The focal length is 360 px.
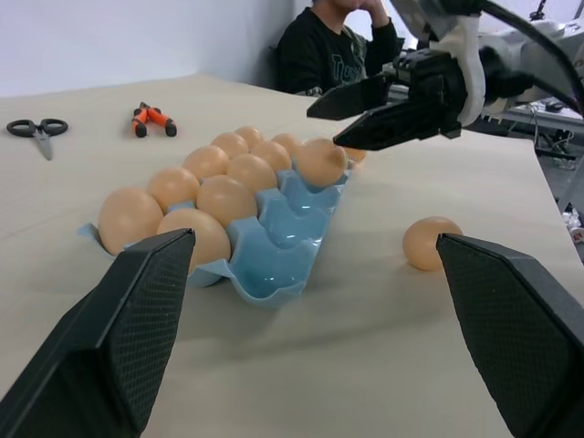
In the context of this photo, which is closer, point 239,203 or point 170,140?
point 239,203

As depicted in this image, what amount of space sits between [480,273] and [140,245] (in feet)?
0.25

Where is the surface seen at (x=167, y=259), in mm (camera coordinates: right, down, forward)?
(-28, 9, 82)

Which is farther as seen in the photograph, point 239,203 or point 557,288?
point 239,203

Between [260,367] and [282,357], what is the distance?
0.52 inches

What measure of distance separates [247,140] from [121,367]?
1.107 feet

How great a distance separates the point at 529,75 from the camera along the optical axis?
262 mm

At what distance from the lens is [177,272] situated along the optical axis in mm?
89

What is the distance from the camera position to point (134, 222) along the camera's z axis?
221mm

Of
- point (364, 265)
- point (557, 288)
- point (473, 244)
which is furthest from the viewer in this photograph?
point (364, 265)

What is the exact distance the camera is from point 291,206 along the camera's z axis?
0.29 meters

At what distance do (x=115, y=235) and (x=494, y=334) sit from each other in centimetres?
20.9

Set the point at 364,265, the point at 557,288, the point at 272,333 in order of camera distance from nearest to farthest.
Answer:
the point at 557,288
the point at 272,333
the point at 364,265

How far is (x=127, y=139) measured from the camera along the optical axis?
0.48 m

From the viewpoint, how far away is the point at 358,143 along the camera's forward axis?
27.6cm

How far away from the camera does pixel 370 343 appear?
20.1cm

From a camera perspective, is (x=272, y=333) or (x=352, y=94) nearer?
(x=272, y=333)

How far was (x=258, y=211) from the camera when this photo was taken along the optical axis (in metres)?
0.27

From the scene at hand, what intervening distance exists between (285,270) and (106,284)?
0.507 feet

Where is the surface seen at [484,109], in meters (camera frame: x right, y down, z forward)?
(0.152, -0.087, 0.278)

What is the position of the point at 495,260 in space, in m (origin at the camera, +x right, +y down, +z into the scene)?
(0.044, 0.009, 0.076)

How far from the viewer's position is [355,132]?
0.27 metres

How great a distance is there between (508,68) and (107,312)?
30.5 centimetres
